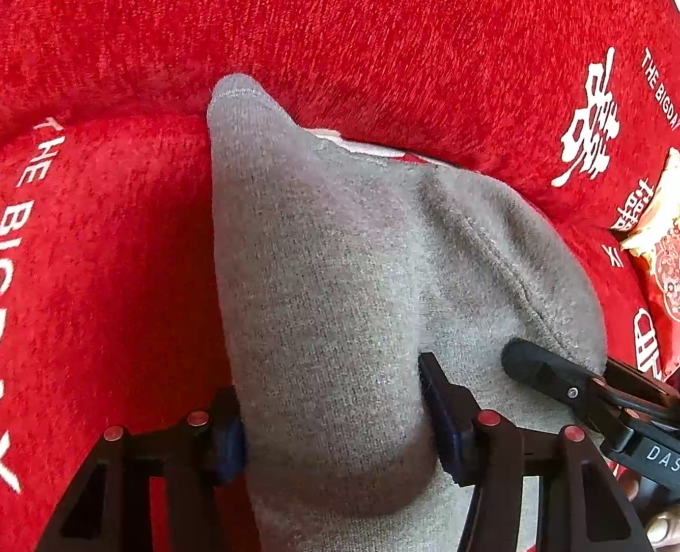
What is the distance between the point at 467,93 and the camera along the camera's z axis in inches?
7.30

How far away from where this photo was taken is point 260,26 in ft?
0.409

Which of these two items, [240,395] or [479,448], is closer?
[479,448]

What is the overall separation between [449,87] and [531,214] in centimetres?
11.1

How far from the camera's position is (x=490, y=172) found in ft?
0.962

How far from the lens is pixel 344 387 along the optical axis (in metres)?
0.088

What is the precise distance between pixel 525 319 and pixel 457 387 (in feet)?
0.215

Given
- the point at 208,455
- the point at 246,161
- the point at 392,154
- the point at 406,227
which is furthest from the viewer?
the point at 392,154

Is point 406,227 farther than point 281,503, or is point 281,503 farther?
point 406,227

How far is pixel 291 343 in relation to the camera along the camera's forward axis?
0.302ft

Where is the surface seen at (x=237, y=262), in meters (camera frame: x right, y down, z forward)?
(-0.037, -0.005, 0.105)

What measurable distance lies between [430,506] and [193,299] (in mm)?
140

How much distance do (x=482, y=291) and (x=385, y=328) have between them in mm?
64

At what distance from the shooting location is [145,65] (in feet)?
0.400

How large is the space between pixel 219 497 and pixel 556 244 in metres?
0.206

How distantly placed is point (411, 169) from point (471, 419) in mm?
153

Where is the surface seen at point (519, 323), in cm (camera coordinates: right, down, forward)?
(8.8, 2.3, 12.9)

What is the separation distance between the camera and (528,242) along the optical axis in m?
0.144

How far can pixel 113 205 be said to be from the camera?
151mm

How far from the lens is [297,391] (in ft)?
0.284

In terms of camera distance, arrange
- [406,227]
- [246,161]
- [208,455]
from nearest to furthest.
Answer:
[208,455] < [246,161] < [406,227]

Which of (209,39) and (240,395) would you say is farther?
(209,39)

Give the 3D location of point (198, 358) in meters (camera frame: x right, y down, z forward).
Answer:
(-0.066, 0.038, 0.128)
